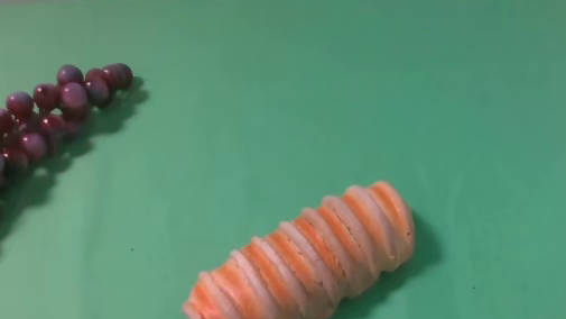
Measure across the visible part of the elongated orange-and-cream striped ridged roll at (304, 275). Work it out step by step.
Physical size: about 5.9 cm
Edge pixels: (278, 228), (328, 317)
Apparent size = sqrt((328 - 278)^2 + (317 - 228)^2) = 102 px
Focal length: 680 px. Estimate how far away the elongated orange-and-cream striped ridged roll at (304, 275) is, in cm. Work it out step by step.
Depth = focal length * physical size / apparent size = 680 * 5.9 / 102 = 39.3 cm
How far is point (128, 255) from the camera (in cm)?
45.2
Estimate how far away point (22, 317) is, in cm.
42.6
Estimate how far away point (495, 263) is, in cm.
42.9
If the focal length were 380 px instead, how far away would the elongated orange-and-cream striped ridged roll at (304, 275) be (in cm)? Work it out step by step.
Depth = focal length * physical size / apparent size = 380 * 5.9 / 102 = 22.0 cm
